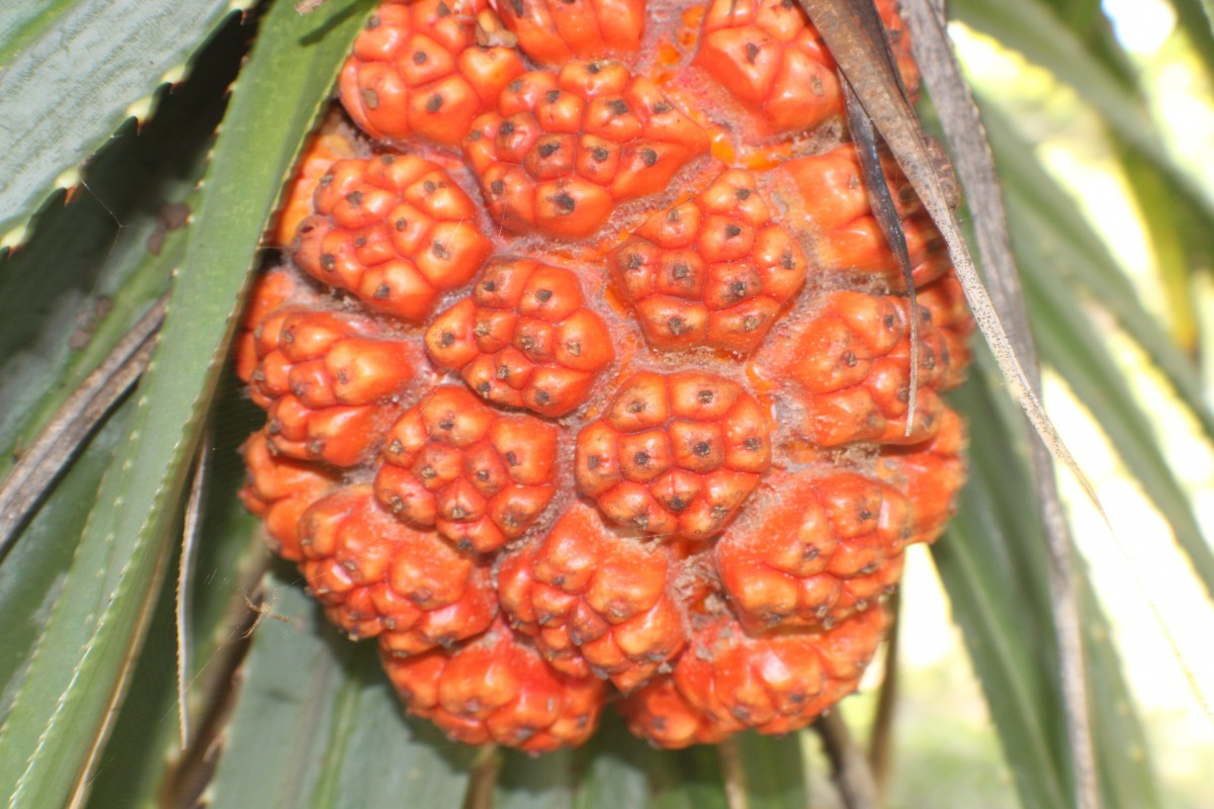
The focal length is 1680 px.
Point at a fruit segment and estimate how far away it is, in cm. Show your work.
Pixel: (754, 681)
Endpoints: (625, 717), (882, 637)
Size in pixels = √((882 − 625)² + (717 − 637)²) = 269 px
True size ≈ 6.3 cm
Depth = focal length × true size / size in pixels = 1680 × 6.3 / 269 = 39.3 cm
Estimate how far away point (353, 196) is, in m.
0.374
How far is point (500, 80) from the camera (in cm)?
37.2
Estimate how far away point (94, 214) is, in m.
0.413
